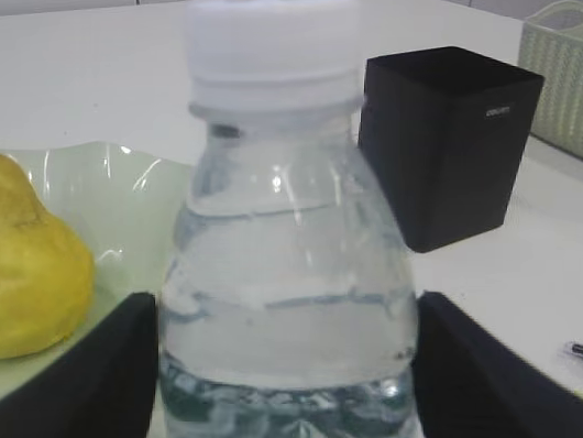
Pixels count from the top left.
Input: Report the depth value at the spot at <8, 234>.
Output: Approximately 8.8 in
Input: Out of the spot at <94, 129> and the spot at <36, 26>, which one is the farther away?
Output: The spot at <36, 26>
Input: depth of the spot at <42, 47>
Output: Approximately 25.5 in
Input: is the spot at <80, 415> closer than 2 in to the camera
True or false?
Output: False
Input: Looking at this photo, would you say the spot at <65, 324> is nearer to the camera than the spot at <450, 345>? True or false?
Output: False
